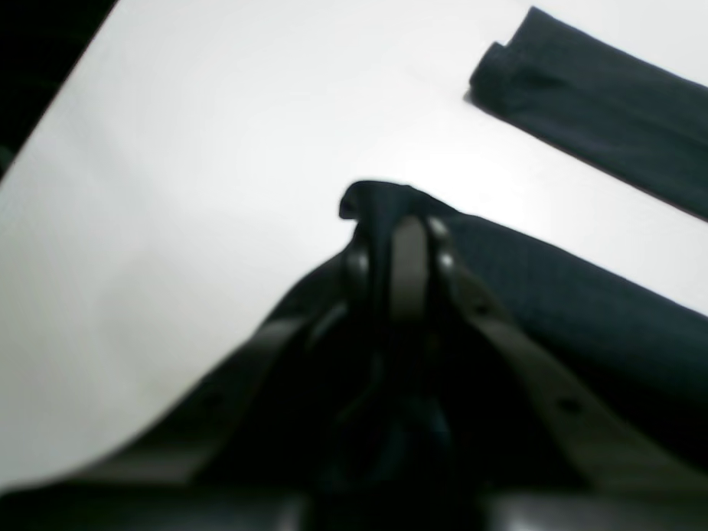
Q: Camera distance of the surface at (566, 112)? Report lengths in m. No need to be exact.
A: 0.24
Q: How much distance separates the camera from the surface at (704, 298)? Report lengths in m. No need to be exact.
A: 0.19
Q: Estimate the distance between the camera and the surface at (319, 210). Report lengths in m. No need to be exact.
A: 0.23
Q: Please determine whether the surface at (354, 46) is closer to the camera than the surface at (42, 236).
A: no
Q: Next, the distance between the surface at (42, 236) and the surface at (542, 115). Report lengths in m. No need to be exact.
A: 0.29
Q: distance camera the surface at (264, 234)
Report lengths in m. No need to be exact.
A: 0.23
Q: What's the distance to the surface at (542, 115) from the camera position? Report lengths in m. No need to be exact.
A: 0.24
